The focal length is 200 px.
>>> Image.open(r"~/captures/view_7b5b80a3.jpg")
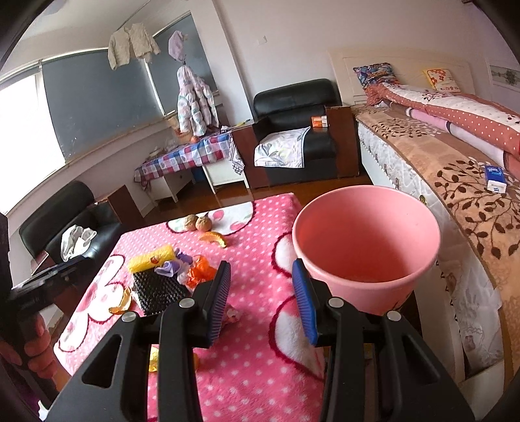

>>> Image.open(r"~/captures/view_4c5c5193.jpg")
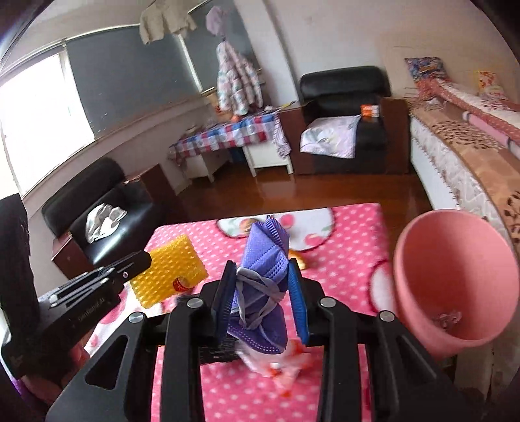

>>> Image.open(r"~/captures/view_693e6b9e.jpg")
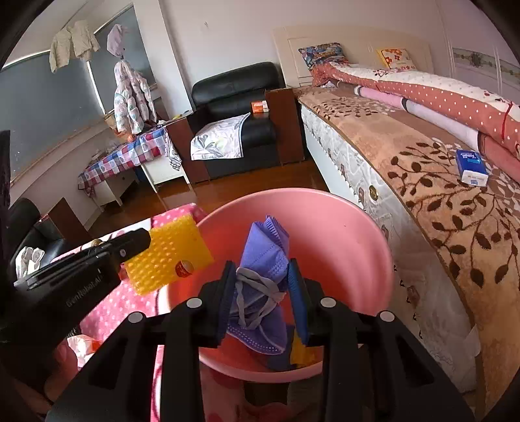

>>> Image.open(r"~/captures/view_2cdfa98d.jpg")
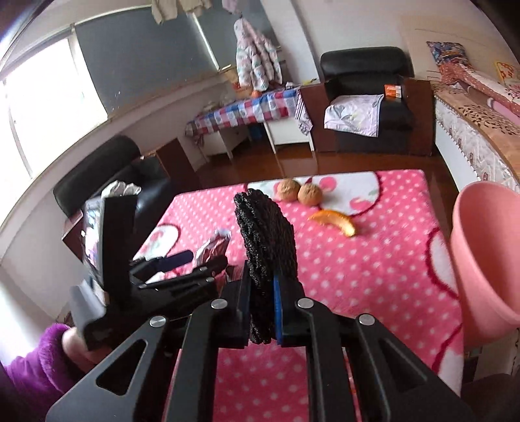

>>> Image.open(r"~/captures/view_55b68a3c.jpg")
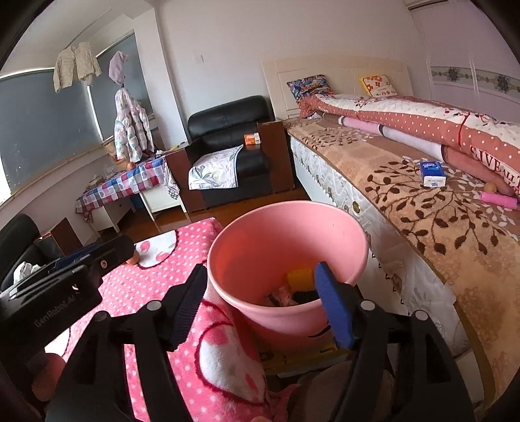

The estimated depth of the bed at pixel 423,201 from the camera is 28.4 centimeters.
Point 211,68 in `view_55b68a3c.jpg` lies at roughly 161.9 centimeters from the camera.
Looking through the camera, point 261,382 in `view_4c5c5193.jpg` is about 16.4 centimeters away.
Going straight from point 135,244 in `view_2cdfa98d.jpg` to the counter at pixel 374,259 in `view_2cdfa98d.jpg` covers 110.9 centimeters.
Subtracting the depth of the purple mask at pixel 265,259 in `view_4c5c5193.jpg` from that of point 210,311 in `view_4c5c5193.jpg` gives -4.7 centimeters.
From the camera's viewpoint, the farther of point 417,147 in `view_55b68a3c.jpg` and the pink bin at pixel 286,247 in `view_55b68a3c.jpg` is point 417,147 in `view_55b68a3c.jpg`.
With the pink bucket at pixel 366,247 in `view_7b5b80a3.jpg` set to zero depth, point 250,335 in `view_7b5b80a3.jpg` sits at -17.4 centimeters.
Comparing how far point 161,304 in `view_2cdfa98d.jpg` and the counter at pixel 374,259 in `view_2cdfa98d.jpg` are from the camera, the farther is the counter at pixel 374,259 in `view_2cdfa98d.jpg`.
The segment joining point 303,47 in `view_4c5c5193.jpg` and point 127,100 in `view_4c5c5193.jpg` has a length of 179.9 centimeters.
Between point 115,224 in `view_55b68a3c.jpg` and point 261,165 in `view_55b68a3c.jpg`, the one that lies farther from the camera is point 115,224 in `view_55b68a3c.jpg`.
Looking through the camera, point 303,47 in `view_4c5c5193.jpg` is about 141.6 centimeters away.
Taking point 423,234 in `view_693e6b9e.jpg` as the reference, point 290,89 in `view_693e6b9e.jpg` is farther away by 84.1 centimeters.
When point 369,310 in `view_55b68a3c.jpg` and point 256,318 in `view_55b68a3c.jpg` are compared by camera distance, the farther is point 256,318 in `view_55b68a3c.jpg`.
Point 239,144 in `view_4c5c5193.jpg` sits 161.6 centimeters from the camera.
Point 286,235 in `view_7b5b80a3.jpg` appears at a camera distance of 32.3 centimeters.
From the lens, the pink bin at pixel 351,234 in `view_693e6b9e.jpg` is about 22.1 centimeters away.
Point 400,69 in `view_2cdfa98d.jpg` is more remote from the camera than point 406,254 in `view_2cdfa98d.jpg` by 82.2 centimeters.
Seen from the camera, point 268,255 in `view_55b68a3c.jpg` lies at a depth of 38.2 centimeters.
